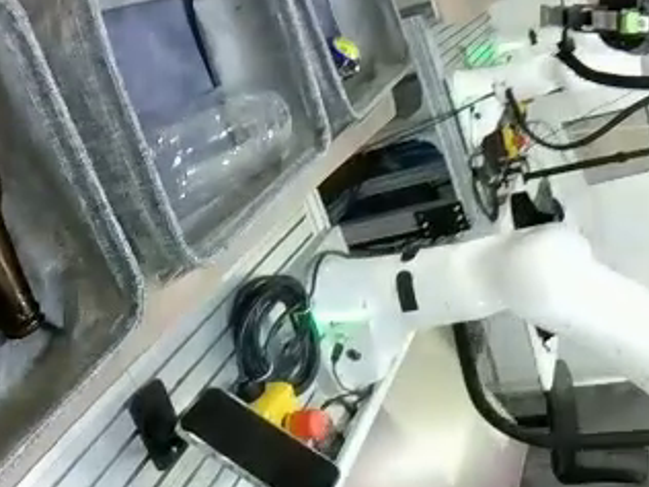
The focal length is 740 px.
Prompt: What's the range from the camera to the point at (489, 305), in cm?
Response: I'd estimate 96.9 cm.

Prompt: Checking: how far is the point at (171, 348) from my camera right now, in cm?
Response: 79.9 cm.

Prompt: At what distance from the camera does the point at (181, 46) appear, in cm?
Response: Looks like 65.9 cm.

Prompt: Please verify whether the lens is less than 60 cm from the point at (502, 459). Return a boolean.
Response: false

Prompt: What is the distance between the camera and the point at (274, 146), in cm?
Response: Roughly 71.9 cm.

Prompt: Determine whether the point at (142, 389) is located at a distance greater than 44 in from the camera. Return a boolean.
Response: false

